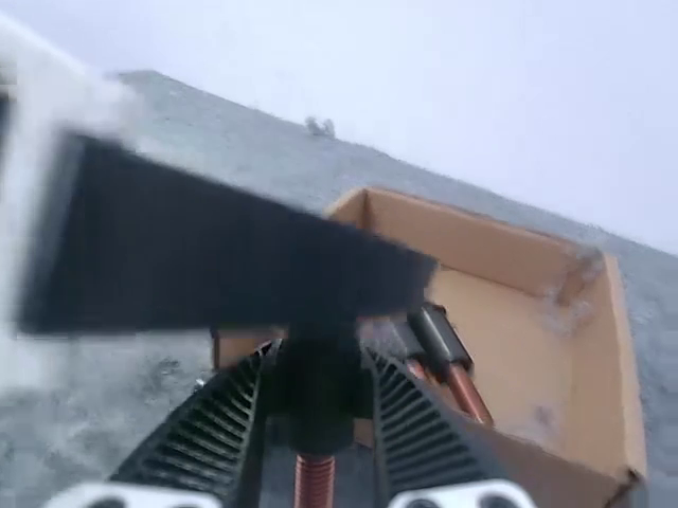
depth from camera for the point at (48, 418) Approx. 18.6 centimeters.
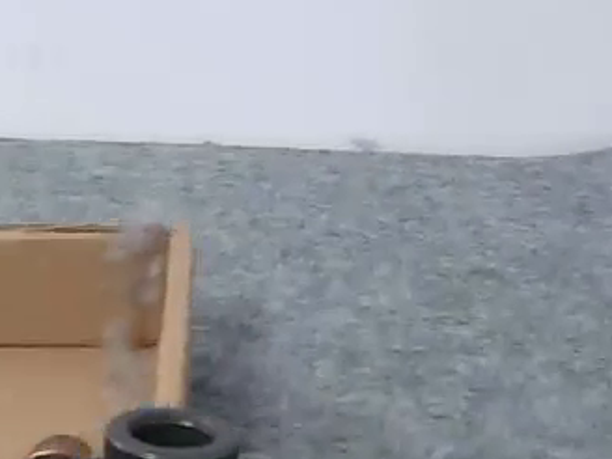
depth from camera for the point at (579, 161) Approx. 43.6 centimeters.
